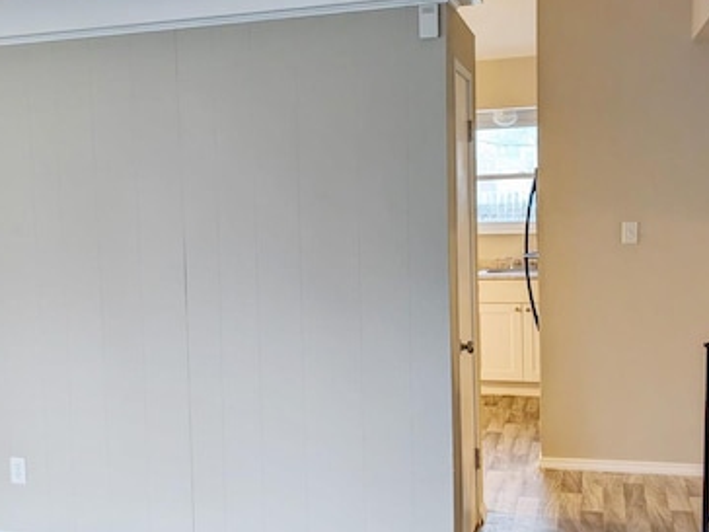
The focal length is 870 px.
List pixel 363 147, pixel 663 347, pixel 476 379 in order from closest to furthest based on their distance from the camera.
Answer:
pixel 363 147 → pixel 476 379 → pixel 663 347

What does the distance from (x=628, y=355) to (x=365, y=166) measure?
7.02 feet

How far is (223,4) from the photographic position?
10.3 feet

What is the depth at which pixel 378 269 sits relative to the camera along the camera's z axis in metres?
3.17

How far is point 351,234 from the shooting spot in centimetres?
318

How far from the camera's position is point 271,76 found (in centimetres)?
319

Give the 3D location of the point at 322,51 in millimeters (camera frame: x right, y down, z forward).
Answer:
(-119, -777, 3134)

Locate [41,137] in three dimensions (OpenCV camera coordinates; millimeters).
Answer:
(-1268, -522, 3424)

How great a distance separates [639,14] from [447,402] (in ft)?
7.76

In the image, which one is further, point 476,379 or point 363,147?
point 476,379

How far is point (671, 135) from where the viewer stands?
4.41 meters

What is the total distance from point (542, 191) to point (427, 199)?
1.61 m

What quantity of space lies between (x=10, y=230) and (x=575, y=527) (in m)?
2.73

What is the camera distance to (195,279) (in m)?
3.33

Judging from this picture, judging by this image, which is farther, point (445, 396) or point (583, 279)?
point (583, 279)

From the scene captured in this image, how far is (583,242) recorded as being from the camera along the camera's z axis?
4.55 meters

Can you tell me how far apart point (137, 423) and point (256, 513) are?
0.60 m

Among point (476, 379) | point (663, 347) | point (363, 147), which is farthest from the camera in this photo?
point (663, 347)

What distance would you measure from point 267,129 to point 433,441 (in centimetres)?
129

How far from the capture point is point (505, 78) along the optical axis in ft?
22.6

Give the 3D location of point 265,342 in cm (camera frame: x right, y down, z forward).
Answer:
(-34, 29, 329)

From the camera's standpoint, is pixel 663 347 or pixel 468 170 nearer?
pixel 468 170

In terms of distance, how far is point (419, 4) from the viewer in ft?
9.89
